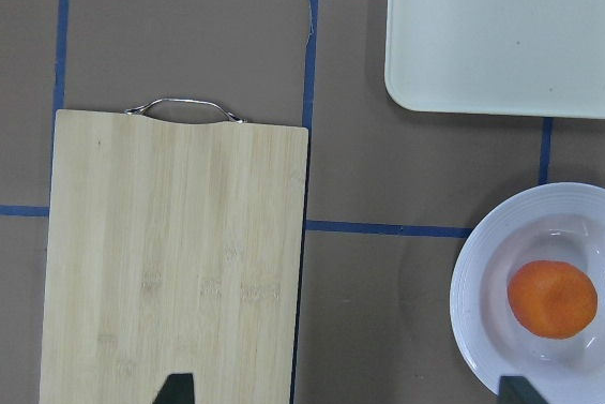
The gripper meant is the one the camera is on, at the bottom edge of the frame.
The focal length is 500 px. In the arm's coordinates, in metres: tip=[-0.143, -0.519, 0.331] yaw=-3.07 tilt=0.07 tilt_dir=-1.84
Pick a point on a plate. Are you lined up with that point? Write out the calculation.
Plate: pixel (581, 225)
Where the gripper would land: (307, 258)
Gap right in the image: about 0.272 m
Gap up in the image: about 0.032 m
Image right, in the arm's axes = (cos(yaw), sin(yaw)) = (cos(-3.07), sin(-3.07)) = (-0.997, -0.072)
Image up, in the arm's axes = (-sin(yaw), cos(yaw)) = (0.072, -0.997)
Move = gap right * image right + gap up * image up = 0.272 * (-0.997, -0.072) + 0.032 * (0.072, -0.997) = (-0.269, -0.051) m
Goal = tip + move = (-0.143, -0.519) + (-0.269, -0.051) = (-0.412, -0.570) m
Length of the move = sqrt((-0.269)^2 + (-0.051)^2) = 0.274 m
Lined up (within 0.02 m)? 0.274 >= 0.02, so no
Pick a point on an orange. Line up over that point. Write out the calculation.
Orange: pixel (553, 297)
Where the gripper would land: (307, 258)
Gap right in the image: about 0.217 m
Gap up in the image: about -0.029 m
Image right, in the arm's axes = (cos(yaw), sin(yaw)) = (cos(-3.07), sin(-3.07)) = (-0.997, -0.072)
Image up, in the arm's axes = (-sin(yaw), cos(yaw)) = (0.072, -0.997)
Move = gap right * image right + gap up * image up = 0.217 * (-0.997, -0.072) + (-0.029) * (0.072, -0.997) = (-0.218, 0.013) m
Goal = tip + move = (-0.143, -0.519) + (-0.218, 0.013) = (-0.361, -0.506) m
Length of the move = sqrt((-0.218)^2 + 0.013^2) = 0.218 m
Lined up before the move (within 0.02 m)? 0.218 >= 0.02, so no
